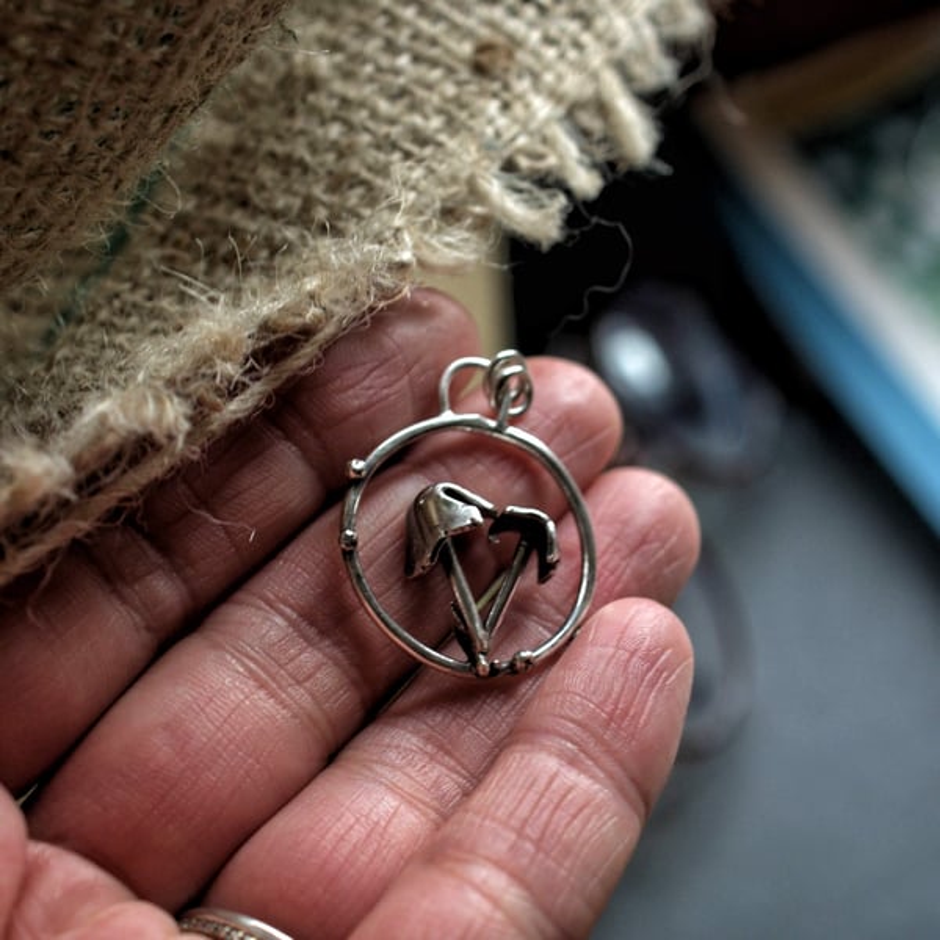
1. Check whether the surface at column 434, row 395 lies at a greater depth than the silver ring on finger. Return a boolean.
True
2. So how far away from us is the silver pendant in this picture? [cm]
Approx. 22.4 cm
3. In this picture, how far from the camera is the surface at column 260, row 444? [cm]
Approx. 22.9 cm
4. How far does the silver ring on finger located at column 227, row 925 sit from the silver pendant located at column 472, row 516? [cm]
Approx. 5.9 cm
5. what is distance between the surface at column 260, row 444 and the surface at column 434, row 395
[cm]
Approx. 2.6 cm
